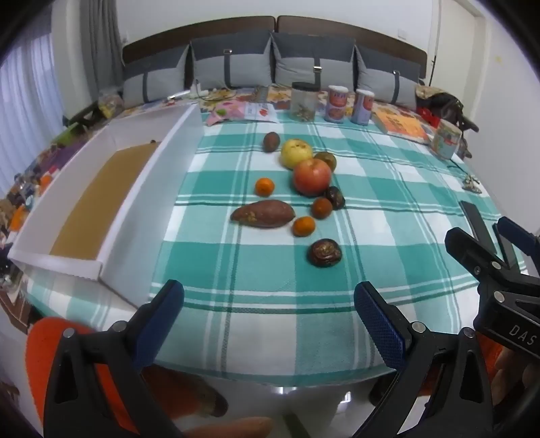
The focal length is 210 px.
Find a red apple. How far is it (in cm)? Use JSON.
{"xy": [312, 175], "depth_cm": 32.4}
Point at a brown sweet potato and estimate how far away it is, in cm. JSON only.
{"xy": [269, 213], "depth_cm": 29.1}
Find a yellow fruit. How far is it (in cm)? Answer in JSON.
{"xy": [295, 151], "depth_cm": 37.7}
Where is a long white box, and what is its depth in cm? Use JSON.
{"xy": [124, 263], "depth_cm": 18.9}
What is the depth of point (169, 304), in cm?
9.1
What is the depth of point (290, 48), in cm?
100.1
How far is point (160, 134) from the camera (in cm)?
46.7
